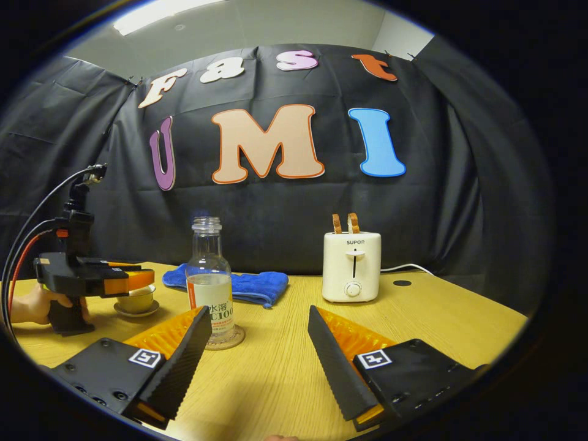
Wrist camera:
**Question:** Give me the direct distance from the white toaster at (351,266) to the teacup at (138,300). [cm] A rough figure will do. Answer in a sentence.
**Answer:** It's about 39 cm.

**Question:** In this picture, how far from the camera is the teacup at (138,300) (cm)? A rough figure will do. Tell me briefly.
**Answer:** 22 cm or so.

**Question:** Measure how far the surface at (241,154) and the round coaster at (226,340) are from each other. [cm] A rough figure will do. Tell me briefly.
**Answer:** Best guess: 56 cm.

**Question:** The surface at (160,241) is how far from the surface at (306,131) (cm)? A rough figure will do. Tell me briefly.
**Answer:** Just about 74 cm.

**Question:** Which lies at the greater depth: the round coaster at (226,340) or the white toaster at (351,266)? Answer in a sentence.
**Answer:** The more distant is the white toaster.

